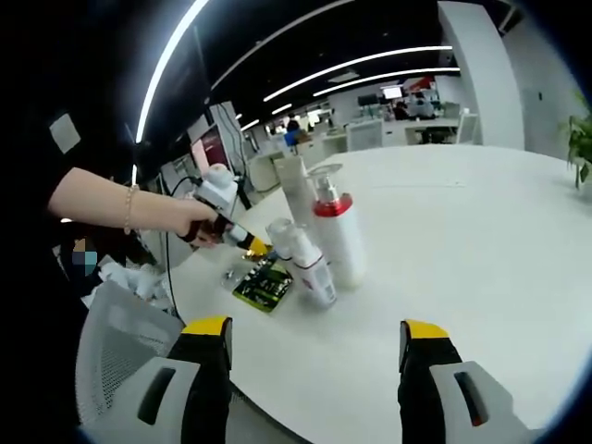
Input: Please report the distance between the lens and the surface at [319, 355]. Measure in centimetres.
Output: Estimated at 18.8 cm.
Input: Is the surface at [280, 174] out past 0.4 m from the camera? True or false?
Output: false
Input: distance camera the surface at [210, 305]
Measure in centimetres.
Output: Estimated at 31.8 cm.
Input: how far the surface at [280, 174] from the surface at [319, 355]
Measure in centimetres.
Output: 22.4 cm
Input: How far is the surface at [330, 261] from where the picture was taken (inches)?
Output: I'd say 9.7 in.
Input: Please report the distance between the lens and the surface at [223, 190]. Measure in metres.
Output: Depth: 0.327 m.
